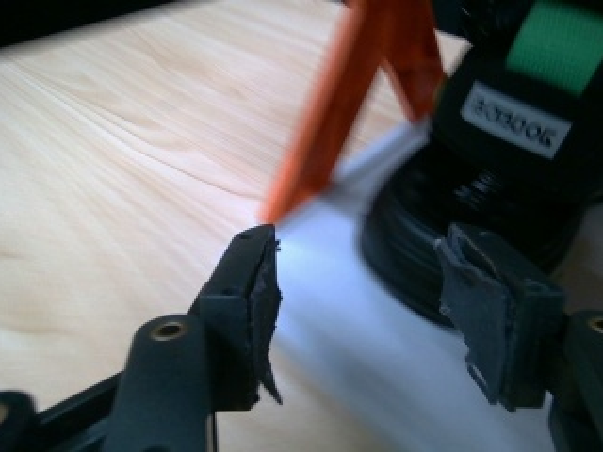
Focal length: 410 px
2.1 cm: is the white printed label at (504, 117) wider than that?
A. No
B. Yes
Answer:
A
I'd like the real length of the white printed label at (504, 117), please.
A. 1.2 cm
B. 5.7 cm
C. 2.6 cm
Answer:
C
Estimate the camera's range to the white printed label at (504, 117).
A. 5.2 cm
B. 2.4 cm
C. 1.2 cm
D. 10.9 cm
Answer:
D
